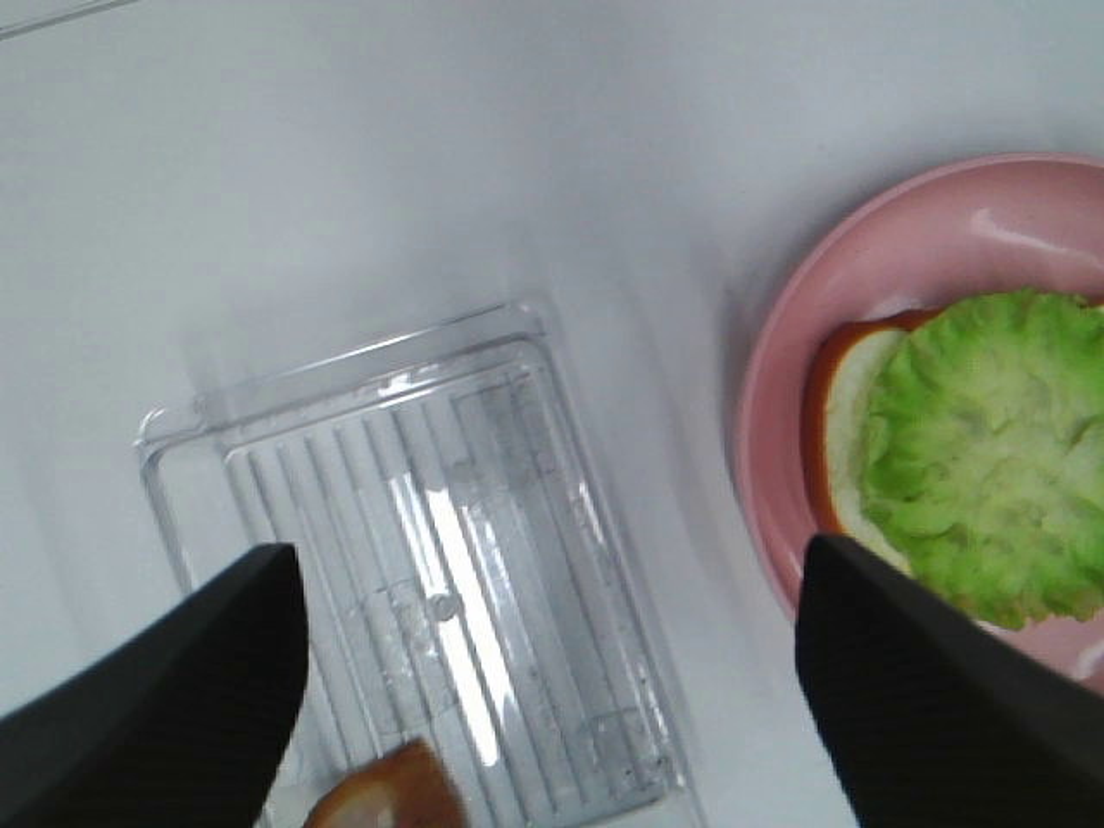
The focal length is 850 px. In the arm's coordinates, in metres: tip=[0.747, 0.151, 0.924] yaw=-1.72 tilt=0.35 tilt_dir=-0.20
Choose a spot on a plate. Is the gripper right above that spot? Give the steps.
Plate: pixel (994, 223)
Going straight down, the gripper lands at: (529, 455)
Offset right in the picture ≈ 0.167 m
Offset up in the picture ≈ 0.088 m
Picture right, in the arm's axes = (cos(yaw), sin(yaw)) = (cos(-1.72), sin(-1.72)) = (-0.149, -0.989)
Picture up, in the arm's axes = (-sin(yaw), cos(yaw)) = (0.989, -0.149)
Move = offset right × picture right + offset up × picture up = 0.167 × (-0.149, -0.989) + 0.088 × (0.989, -0.149) = (0.062, -0.178) m
New position = tip + move = (0.747, 0.151) + (0.062, -0.178) = (0.809, -0.027) m
Length of the move = √(0.062² + (-0.178)²) = 0.188 m
Lined up (within 0.02 m)? 0.188 ≥ 0.02, so no
